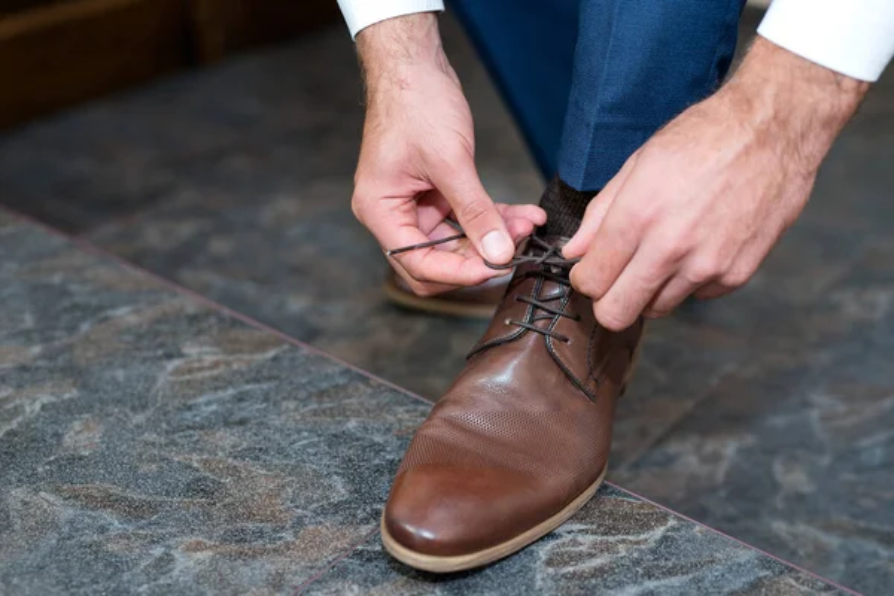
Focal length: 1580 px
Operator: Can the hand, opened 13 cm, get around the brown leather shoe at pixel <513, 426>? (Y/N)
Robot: Y.
